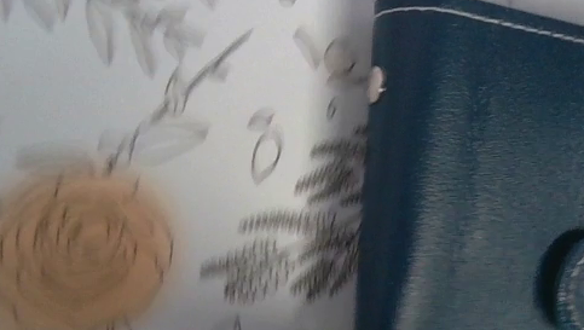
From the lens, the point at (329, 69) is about 3.9in away.
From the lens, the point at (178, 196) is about 3.6in away.
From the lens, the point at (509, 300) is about 3.7in away.
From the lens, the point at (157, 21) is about 3.6in away.
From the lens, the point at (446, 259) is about 3.5in away.
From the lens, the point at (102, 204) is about 3.5in away.
